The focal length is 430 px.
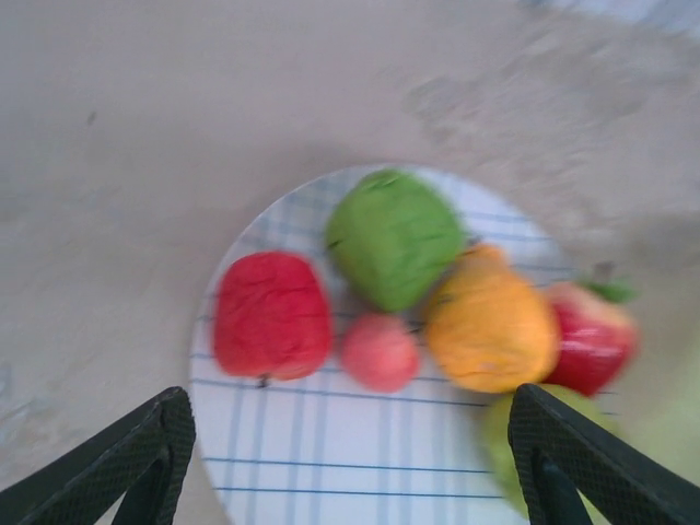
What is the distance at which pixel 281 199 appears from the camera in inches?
10.17

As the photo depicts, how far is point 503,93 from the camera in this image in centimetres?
35.3

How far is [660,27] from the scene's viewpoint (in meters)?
0.440

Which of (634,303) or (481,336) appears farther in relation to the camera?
(634,303)

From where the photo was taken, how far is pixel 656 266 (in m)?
0.327

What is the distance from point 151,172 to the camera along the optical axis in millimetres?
258

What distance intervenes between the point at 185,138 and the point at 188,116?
0.017 meters

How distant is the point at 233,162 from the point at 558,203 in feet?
0.792

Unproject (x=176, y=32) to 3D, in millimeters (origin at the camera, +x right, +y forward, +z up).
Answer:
(-119, 298, 161)

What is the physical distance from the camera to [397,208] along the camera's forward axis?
203 mm

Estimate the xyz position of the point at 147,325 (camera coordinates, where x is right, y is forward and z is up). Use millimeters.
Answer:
(-107, 228, -35)

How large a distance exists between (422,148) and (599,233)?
0.499 ft

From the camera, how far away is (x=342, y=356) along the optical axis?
0.219 m

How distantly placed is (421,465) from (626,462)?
0.189 metres

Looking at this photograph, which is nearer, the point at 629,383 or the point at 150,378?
the point at 150,378

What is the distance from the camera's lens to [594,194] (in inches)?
13.29

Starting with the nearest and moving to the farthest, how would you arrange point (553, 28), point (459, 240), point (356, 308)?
1. point (459, 240)
2. point (356, 308)
3. point (553, 28)

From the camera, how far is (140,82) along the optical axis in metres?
0.278

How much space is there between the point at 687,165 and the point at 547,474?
0.416 m

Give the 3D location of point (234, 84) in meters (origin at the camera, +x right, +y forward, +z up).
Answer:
(-0.077, 0.294, 0.121)

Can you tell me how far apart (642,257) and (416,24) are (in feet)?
0.860

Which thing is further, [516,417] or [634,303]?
[634,303]

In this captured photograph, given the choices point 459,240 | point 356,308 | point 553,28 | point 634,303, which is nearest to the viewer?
point 459,240
